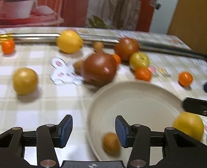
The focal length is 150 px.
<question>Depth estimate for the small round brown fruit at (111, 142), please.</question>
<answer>6.9 inches</answer>
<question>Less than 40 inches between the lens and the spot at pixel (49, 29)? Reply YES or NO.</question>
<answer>YES</answer>
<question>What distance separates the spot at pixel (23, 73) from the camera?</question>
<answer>8.4 inches</answer>
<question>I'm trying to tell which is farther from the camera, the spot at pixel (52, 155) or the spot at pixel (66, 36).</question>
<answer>The spot at pixel (66, 36)</answer>
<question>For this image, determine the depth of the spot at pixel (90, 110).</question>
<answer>8.2 inches</answer>
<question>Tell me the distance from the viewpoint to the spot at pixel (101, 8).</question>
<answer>26.7 inches</answer>
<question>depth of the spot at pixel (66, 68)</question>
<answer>12.3 inches</answer>
